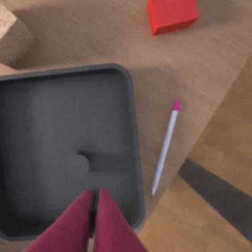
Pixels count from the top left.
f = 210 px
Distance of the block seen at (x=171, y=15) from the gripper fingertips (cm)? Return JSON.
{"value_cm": 23.4}
